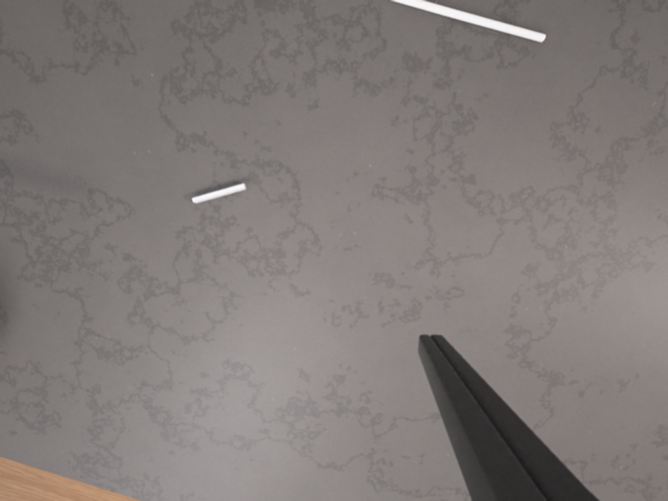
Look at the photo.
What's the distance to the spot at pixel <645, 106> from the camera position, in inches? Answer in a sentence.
I'd say 7.5 inches.

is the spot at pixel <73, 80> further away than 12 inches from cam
No.

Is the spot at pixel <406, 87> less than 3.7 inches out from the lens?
No.

